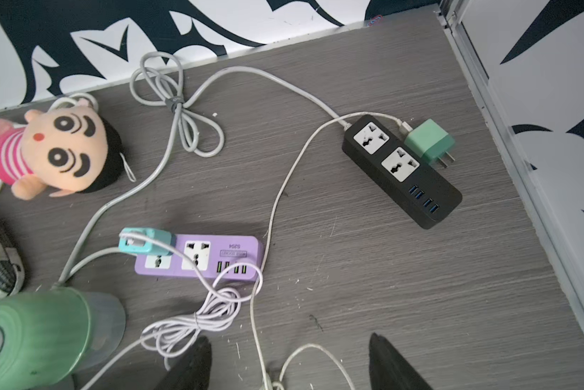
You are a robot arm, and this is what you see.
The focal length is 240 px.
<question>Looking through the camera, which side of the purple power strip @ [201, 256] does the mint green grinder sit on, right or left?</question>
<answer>left</answer>
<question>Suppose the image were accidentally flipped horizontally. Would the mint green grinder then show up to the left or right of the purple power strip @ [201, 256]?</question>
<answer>right</answer>
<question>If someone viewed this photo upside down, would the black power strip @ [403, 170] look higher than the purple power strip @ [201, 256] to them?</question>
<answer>no</answer>
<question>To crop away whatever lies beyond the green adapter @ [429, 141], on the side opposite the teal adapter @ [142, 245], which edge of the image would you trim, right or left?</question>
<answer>right</answer>
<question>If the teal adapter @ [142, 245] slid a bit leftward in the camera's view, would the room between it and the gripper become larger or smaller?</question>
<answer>larger</answer>
